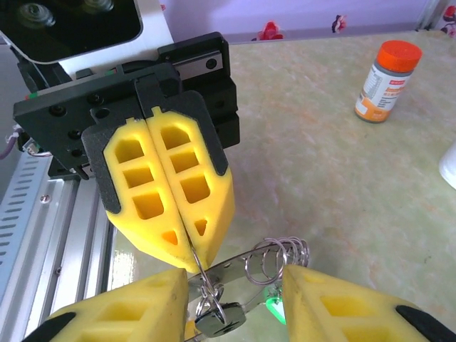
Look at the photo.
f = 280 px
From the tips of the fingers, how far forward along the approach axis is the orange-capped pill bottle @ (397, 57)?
around 315 millimeters
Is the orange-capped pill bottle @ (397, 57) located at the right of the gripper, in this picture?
yes
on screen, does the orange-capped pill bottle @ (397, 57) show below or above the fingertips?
above
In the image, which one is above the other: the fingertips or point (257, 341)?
the fingertips
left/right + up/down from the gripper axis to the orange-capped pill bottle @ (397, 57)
right by 215 millimeters / up by 57 millimeters
